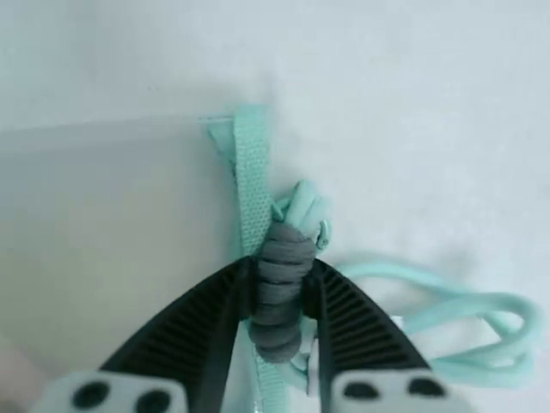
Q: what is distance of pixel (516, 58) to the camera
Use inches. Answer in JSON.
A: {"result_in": 5.4}
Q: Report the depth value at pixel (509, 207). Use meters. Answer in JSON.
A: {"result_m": 0.149}
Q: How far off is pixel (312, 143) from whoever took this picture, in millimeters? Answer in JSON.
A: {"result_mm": 143}
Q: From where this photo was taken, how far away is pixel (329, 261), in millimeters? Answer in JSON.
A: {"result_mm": 153}
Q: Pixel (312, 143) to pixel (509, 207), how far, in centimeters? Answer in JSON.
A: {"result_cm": 7.9}
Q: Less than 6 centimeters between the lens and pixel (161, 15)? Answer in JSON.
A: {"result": false}
